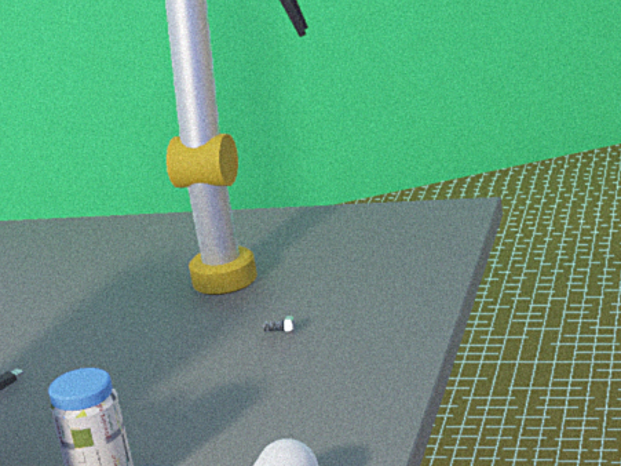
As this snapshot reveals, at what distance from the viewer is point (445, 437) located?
2.785 m

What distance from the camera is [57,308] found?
1662mm

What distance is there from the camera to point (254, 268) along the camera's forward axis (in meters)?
1.643

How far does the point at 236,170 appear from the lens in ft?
5.289

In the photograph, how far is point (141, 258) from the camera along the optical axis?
1.780 meters

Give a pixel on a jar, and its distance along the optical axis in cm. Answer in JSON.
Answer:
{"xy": [88, 426], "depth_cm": 116.9}

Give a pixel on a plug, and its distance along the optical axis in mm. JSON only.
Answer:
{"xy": [2, 381], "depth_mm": 1465}

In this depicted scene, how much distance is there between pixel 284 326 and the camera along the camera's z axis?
4.891ft
